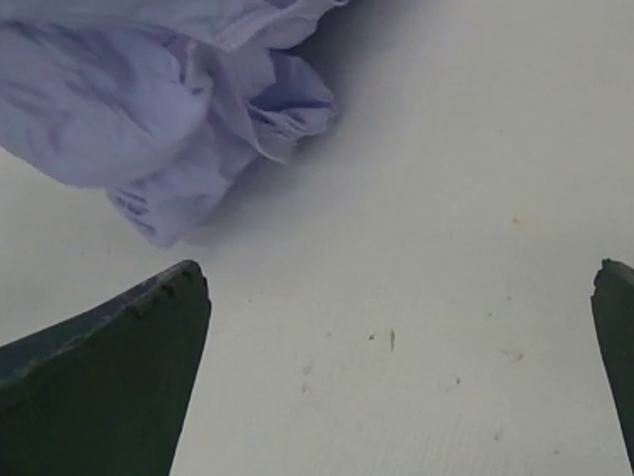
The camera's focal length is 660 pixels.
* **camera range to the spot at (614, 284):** 0.13 m
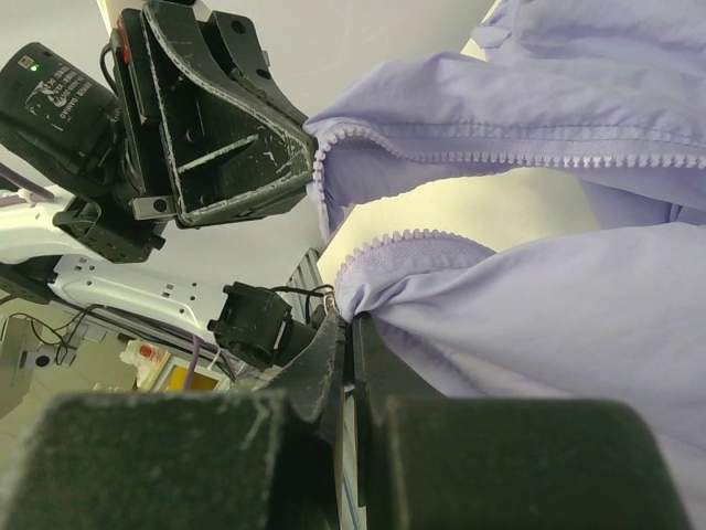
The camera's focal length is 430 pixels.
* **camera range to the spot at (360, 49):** 0.72 m
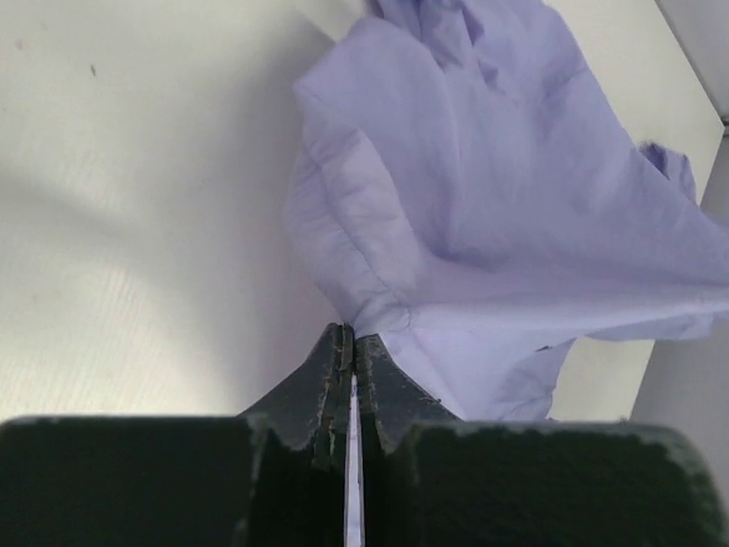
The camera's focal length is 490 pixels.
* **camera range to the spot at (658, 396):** 0.76 m
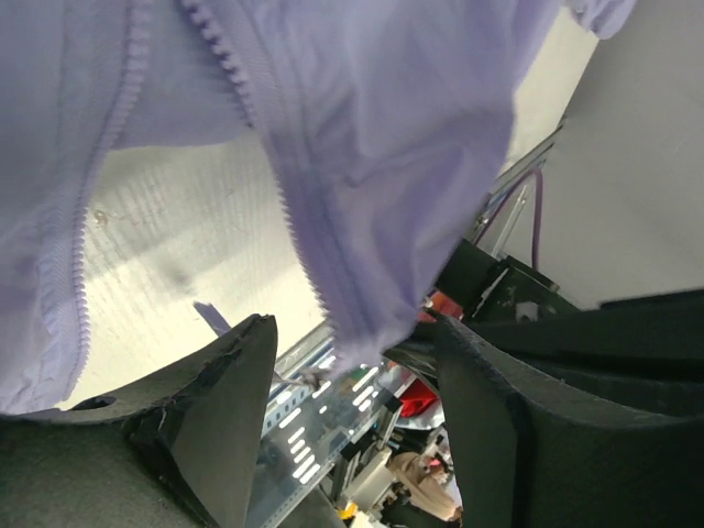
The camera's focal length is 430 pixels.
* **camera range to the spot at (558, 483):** 0.06 m
